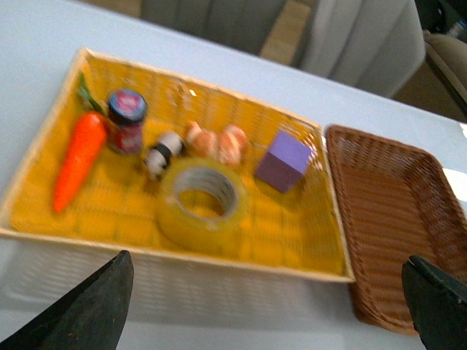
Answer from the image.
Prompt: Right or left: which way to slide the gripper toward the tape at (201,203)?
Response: Left.

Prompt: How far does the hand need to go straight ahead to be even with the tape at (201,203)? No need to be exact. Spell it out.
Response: Thirty-one centimetres.

